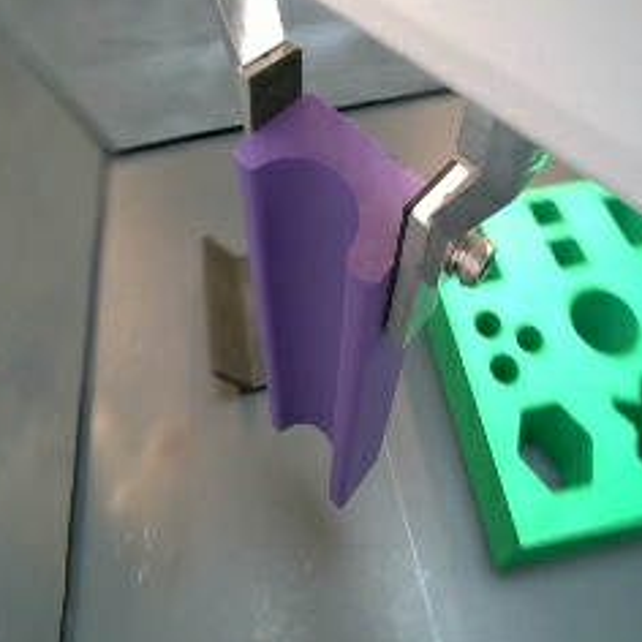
the point at x=251, y=140 distance to camera (inches): 6
the point at x=637, y=597 distance to camera (inches): 12
the point at x=452, y=96 distance to camera (inches): 22
